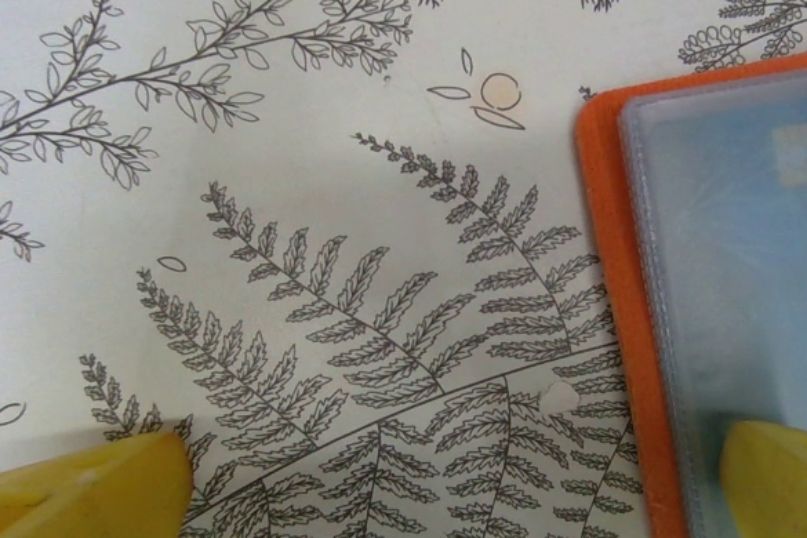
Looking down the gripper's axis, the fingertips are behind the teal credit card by 2.1 centimetres.
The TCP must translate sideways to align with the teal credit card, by 5.3 centimetres to the right.
